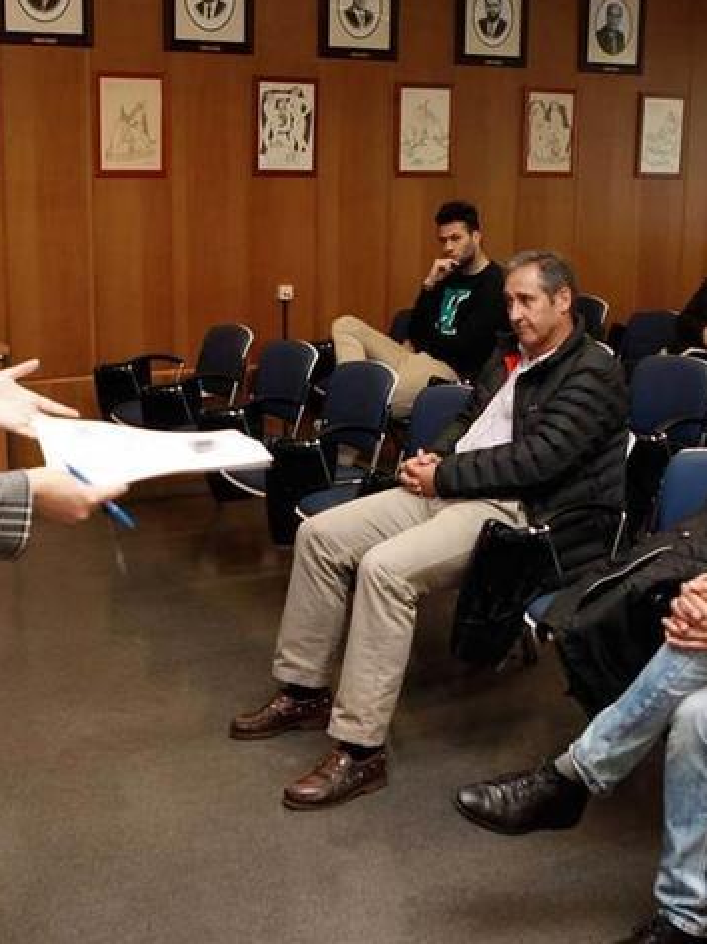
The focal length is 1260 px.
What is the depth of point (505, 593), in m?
3.34
